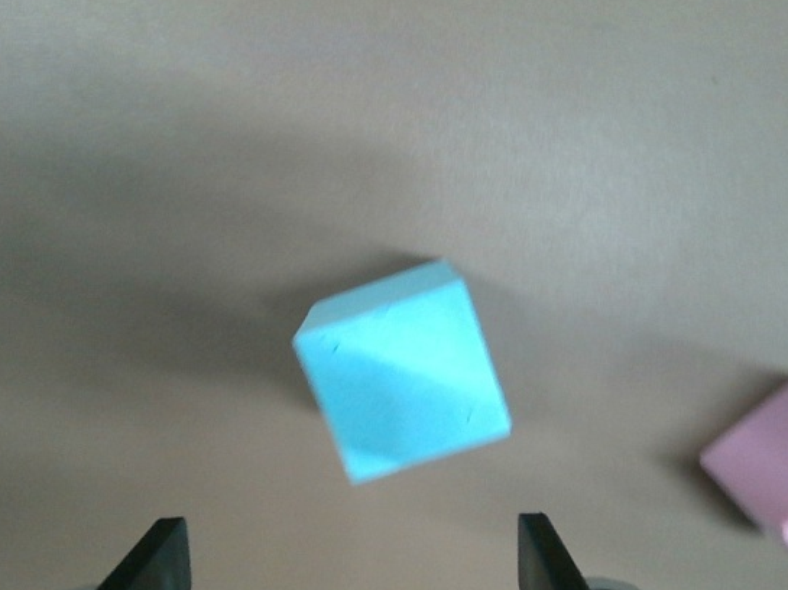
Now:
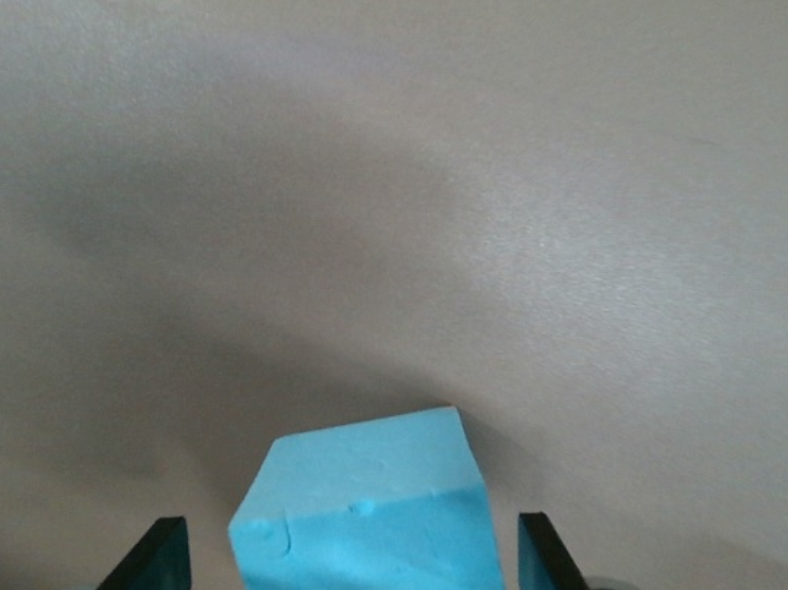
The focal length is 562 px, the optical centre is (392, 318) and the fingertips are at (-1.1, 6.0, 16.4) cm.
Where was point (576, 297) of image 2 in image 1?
[523, 161]
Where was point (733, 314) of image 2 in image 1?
[645, 157]
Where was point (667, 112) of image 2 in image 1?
[572, 6]
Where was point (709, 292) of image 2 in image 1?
[624, 143]
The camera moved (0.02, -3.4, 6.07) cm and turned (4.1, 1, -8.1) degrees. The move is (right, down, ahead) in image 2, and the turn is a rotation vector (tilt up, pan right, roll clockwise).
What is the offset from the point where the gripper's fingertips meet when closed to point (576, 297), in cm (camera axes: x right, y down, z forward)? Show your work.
In image 1: (523, 161)
Lens distortion: small
Without the rotation = (523, 161) rotated by (-4.1, -1, 8.1) degrees = (528, 223)
Parallax in y = 223 - 297 = -74 px
Pixels from centre = 223 - 318 = -95 px
Depth = (focal length * move down - pixels from centre * move ahead) / parallax = (562 * (-3.4) - (-95) * 6.07) / (-74) = (-1910.8 - (-576.65)) / (-74) = -1334.15 / (-74) = 18.0 cm
Right of the camera = (x - centre x) * depth / focal length = (576 - 392) * 18.0 / 562 = 5.9 cm
Down from the camera = (y - centre y) * depth / focal length = (297 - 318) * 18.0 / 562 = -0.7 cm
Offset = (right, down, depth) - fingertips = (5.9, -0.7, 18.0) - (-1.1, 6.0, 16.4) = (7.0, -6.7, 1.6) cm
If I closed now, would that point be between the fingertips? no
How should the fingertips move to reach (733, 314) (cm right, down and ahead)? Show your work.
In image 1: (645, 157)
Lens distortion: small
Without the rotation = (645, 157) rotated by (-4.1, -1, 8.1) degrees = (646, 236)
Parallax in x = 646 - 733 = -87 px
Pixels from centre = 646 - 392 = 254 px
Depth = (focal length * move right - pixels from centre * move ahead) / parallax = (562 * 0.02 - 254 * 6.07) / (-87) = (11.24 - 1541.78) / (-87) = -1530.54 / (-87) = 17.6 cm
Right of the camera = (x - centre x) * depth / focal length = (733 - 392) * 17.6 / 562 = 10.7 cm
Down from the camera = (y - centre y) * depth / focal length = (314 - 318) * 17.6 / 562 = -0.1 cm
Offset = (right, down, depth) - fingertips = (10.7, -0.1, 17.6) - (-1.1, 6.0, 16.4) = (11.8, -6.1, 1.2) cm
If I closed now, would that point be between the fingertips? no
